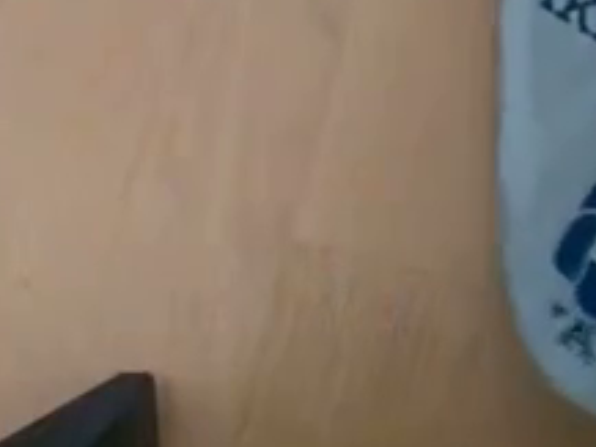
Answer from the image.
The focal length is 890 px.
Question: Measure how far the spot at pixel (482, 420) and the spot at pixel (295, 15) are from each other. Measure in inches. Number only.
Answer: 2.1

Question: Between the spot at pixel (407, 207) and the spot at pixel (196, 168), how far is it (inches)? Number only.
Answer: 1.0

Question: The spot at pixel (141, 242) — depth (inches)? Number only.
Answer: 4.1

